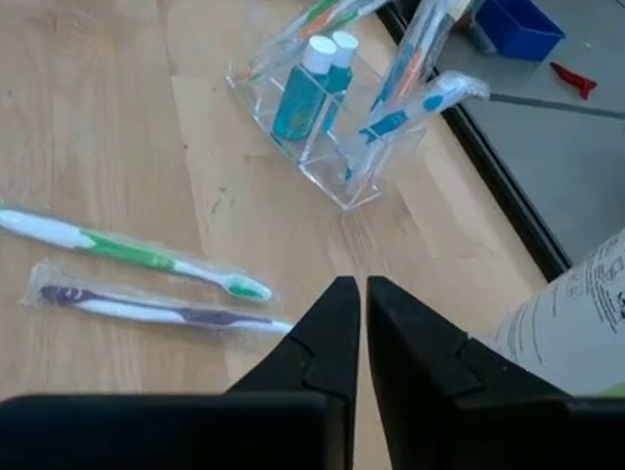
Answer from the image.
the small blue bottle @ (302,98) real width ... 1.3 inches
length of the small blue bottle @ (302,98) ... 3.5 inches
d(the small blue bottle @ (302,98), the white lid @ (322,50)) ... 1.6 inches
